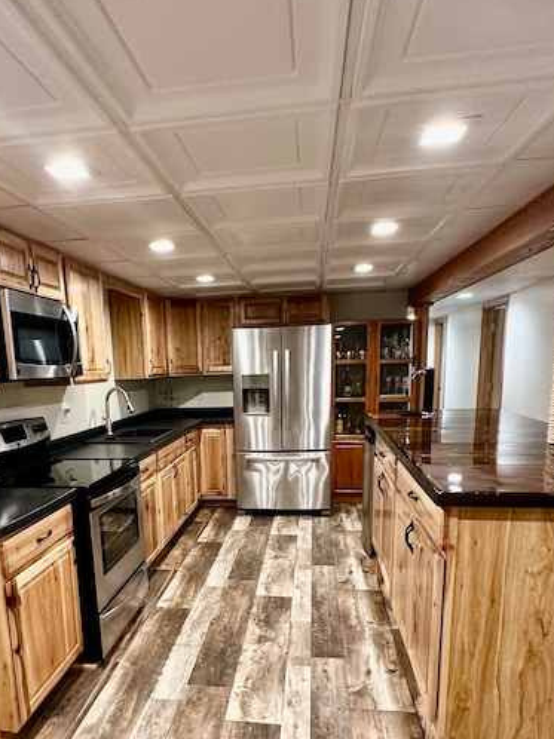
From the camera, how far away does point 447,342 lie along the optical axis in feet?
28.1

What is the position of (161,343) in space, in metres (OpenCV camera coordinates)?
(-1.14, -0.20, 4.93)

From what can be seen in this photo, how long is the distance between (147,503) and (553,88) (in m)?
2.92

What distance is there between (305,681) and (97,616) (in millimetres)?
1059

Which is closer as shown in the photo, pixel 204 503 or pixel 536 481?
pixel 536 481

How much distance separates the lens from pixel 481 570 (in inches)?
62.7

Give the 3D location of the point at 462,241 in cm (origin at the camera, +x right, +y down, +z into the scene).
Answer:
(113, -74, 356)

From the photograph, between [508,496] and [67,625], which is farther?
[67,625]

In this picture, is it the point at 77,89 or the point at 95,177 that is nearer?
the point at 77,89

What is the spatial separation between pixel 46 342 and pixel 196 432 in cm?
245

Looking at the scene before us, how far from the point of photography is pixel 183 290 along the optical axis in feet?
16.1

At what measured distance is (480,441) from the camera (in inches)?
106

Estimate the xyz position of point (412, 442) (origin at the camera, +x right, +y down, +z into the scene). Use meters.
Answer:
(0.66, 0.40, 2.61)

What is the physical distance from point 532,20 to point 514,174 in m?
1.03

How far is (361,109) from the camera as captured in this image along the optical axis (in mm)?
1743

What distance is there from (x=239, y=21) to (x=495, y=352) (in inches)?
254

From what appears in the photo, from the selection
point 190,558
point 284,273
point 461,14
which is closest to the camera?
point 461,14

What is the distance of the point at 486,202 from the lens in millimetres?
2746

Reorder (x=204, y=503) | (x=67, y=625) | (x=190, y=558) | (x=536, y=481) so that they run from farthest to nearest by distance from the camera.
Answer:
(x=204, y=503) > (x=190, y=558) > (x=67, y=625) > (x=536, y=481)

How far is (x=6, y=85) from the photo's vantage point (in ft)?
4.77

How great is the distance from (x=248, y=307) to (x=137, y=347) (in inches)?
53.3

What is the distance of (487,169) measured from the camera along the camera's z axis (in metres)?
2.31

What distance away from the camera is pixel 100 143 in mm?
1808
